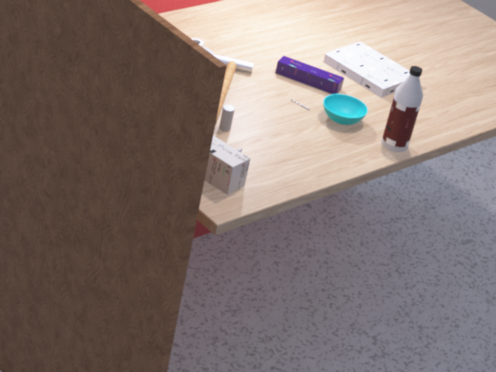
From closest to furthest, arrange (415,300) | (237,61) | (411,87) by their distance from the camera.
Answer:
1. (411,87)
2. (237,61)
3. (415,300)

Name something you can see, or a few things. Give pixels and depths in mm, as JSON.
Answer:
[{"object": "box", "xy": [309, 75], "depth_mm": 3316}]

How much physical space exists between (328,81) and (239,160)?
1.888ft

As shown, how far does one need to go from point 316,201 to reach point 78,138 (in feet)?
5.720

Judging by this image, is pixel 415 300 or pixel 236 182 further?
pixel 415 300

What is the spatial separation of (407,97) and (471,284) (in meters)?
1.392

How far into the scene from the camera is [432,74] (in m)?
3.514

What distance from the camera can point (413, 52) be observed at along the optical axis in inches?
142.07

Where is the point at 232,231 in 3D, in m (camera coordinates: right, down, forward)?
(-0.051, 0.154, 4.272)

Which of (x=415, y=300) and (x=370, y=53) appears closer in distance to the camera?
(x=370, y=53)

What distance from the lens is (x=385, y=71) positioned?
3417mm

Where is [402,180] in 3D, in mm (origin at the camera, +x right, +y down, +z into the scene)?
(582, -22, 4740)

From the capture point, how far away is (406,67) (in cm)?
352.4

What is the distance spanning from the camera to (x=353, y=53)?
3.473m

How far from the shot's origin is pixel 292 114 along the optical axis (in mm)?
3191

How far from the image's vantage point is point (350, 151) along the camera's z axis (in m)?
3.092

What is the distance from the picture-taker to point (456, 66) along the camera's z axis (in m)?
3.584

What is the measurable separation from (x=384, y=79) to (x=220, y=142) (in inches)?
27.25
